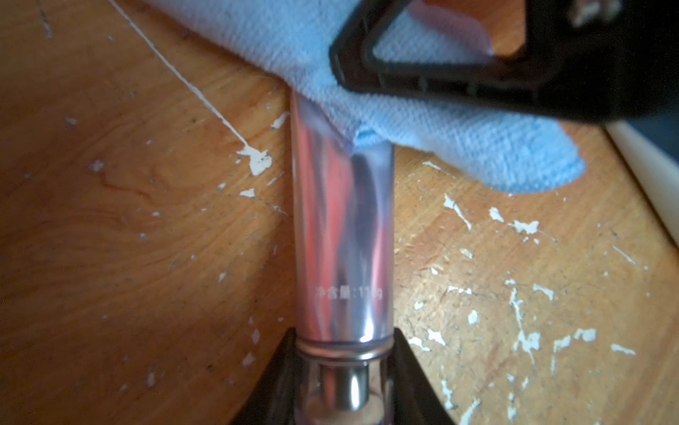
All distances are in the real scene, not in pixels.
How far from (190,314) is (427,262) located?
0.335ft

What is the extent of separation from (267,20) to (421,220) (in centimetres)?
9.9

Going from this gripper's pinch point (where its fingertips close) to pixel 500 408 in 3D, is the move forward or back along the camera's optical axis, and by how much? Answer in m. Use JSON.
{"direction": "forward", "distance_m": 0.018}

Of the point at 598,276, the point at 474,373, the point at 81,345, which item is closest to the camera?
the point at 81,345

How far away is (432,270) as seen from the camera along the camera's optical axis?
0.114 meters

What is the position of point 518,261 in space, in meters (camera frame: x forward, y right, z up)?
(0.126, 0.094, -0.027)

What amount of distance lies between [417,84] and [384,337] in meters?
0.079

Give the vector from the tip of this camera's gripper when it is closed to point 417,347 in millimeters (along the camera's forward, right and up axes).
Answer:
(13, 34, -9)

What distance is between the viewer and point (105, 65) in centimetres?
9.3

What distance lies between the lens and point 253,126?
0.338 ft

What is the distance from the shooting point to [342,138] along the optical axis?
9.1 centimetres

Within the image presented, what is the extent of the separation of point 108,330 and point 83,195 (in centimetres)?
4.6

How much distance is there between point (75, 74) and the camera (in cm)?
9.0

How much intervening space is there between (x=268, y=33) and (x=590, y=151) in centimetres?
19.4

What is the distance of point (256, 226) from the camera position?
9.9 cm

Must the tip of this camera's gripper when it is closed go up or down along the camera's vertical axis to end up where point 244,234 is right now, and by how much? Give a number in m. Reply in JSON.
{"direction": "up", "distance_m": 0.040}

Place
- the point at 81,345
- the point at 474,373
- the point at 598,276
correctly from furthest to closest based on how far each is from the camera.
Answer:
the point at 598,276 > the point at 474,373 > the point at 81,345

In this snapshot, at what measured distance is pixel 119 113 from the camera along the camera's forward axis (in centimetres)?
9.2

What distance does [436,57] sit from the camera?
0.264 ft

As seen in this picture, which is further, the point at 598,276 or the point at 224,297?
the point at 598,276

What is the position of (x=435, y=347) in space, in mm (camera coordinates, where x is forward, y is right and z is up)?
(110, 44, -61)

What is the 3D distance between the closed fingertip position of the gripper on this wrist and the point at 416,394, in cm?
4.2

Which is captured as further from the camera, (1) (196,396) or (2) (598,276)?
(2) (598,276)

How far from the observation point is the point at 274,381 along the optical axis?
2.45 inches

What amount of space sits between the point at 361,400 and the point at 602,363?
0.501 ft

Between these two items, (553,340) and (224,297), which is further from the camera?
(553,340)

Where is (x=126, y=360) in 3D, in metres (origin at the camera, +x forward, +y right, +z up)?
(0.083, -0.076, -0.050)
